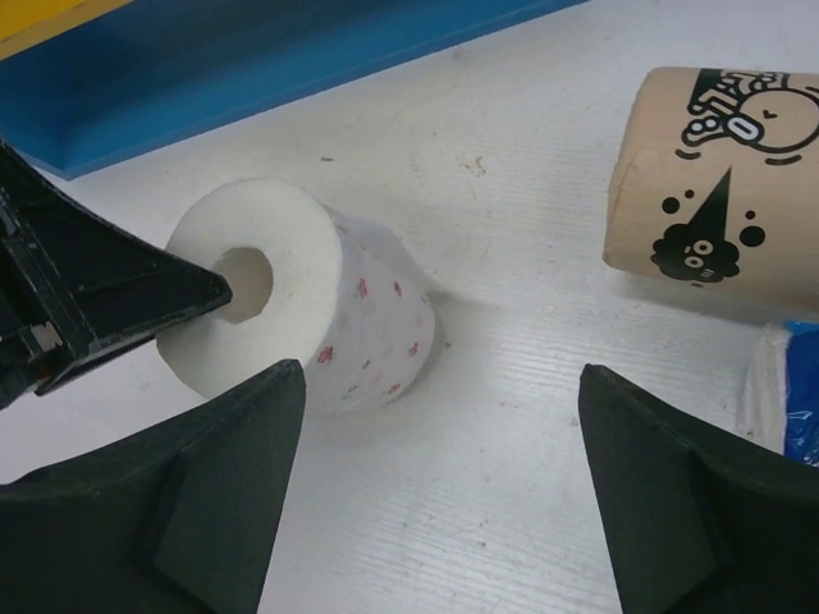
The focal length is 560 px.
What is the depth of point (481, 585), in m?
0.320
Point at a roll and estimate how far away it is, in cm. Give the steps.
Location: (762, 184)
Endpoints: (752, 296), (775, 72)
Size in pixels = √((775 - 752)² + (296 - 72)²) = 225 px
Actual size ≈ 10.1 cm
Depth = focal length · actual size / size in pixels = 560 · 10.1 / 225 = 25.1 cm
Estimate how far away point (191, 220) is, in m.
0.284
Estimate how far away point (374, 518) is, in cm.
35.1
